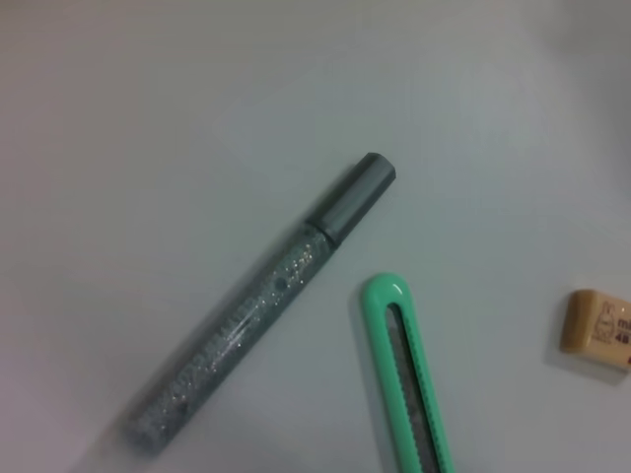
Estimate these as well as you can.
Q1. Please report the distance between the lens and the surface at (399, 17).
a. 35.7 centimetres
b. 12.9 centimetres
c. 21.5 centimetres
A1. c

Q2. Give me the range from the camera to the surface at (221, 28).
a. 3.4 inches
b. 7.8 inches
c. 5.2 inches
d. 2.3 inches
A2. b

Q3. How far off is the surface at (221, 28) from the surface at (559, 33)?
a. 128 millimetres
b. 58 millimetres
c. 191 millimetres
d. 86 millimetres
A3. a

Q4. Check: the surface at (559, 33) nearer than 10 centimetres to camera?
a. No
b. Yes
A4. a

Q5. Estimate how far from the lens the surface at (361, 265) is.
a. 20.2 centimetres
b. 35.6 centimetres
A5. a

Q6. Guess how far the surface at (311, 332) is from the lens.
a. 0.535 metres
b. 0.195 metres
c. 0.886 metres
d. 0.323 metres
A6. b

